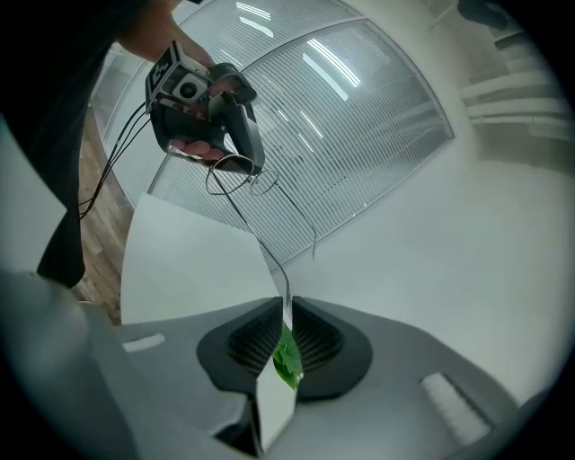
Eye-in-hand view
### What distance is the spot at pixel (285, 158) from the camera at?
24.9 inches

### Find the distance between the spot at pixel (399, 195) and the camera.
23.7 inches

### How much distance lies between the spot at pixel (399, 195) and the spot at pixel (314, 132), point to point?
22.0 inches

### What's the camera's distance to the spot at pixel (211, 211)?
29.9 inches

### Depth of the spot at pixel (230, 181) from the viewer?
26.9 inches

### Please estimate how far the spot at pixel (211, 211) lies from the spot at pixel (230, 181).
9.1 inches

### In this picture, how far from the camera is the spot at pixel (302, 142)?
23.6 inches

